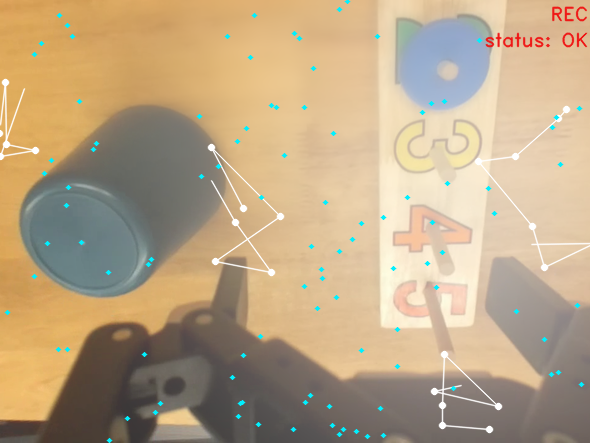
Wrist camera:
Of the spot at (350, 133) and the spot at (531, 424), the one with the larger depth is the spot at (350, 133).
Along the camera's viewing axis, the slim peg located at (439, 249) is 244 mm out.
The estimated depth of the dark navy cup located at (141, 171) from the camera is 188 mm.
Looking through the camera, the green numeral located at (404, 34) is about 207 mm away.
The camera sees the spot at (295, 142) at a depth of 237 mm.
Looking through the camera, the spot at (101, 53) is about 226 mm away.
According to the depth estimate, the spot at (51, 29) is 223 mm from the camera.
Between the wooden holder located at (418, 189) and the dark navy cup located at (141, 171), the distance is 139 mm.
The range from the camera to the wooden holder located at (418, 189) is 239 mm.
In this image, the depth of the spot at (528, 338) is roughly 136 mm.
